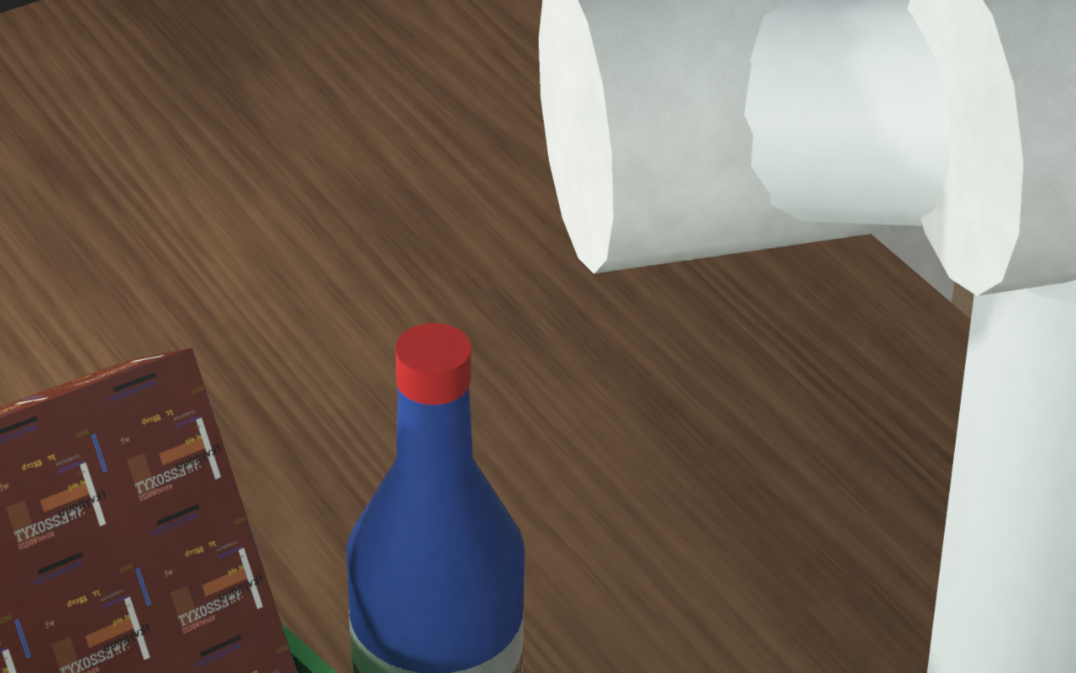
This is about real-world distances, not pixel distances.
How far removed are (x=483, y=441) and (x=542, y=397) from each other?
4.8cm

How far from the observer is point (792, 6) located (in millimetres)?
927

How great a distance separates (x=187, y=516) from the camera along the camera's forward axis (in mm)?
1050

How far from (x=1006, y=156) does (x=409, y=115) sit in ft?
2.866

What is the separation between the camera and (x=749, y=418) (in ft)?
4.782

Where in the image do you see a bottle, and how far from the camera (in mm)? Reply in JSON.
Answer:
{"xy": [435, 533], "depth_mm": 1079}

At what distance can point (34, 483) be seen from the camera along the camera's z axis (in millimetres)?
1010

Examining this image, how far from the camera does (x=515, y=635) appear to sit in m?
1.131

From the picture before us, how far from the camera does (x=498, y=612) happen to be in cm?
110.6

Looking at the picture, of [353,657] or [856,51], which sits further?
[353,657]

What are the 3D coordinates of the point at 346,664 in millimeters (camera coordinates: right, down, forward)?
(-96, 164, 1316)

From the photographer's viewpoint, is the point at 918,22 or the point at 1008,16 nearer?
the point at 1008,16

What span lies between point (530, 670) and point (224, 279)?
0.351 m

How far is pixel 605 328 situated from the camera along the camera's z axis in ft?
4.963

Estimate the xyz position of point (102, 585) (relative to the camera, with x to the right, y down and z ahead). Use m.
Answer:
(-0.170, 0.097, 1.023)

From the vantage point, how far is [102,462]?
3.375 ft

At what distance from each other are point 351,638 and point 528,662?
198 millimetres

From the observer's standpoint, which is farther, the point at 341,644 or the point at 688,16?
the point at 341,644
